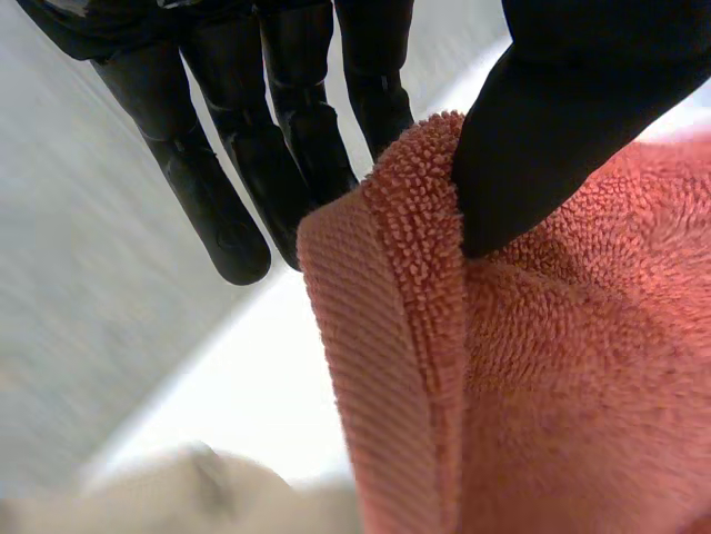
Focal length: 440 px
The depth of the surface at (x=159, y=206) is 0.569 metres.
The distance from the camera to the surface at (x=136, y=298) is 0.563 metres.
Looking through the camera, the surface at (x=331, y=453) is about 0.289 metres away.
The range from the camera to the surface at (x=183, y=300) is 0.595 metres.
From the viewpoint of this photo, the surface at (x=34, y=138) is 0.495 metres away.
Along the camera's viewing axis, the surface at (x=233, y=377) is 0.466 metres out.
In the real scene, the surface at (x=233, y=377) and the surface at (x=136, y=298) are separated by 0.199 metres, point to point.
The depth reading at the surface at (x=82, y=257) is 0.528 metres.
